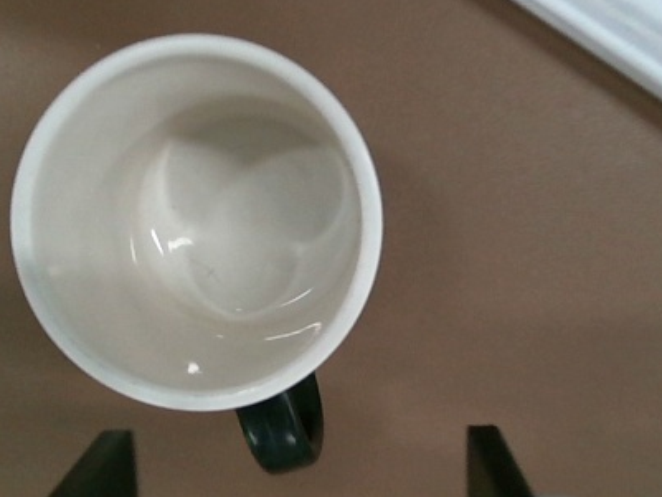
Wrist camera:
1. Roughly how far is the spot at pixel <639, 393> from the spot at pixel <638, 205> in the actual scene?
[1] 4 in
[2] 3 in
2
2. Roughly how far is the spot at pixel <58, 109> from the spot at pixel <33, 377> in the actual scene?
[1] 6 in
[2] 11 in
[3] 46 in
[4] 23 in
1
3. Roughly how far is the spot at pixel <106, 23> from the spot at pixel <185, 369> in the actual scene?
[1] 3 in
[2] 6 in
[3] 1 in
2
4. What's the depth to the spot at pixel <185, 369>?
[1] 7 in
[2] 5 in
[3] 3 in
1
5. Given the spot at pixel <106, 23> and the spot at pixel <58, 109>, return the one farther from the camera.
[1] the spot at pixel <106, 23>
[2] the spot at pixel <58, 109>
1
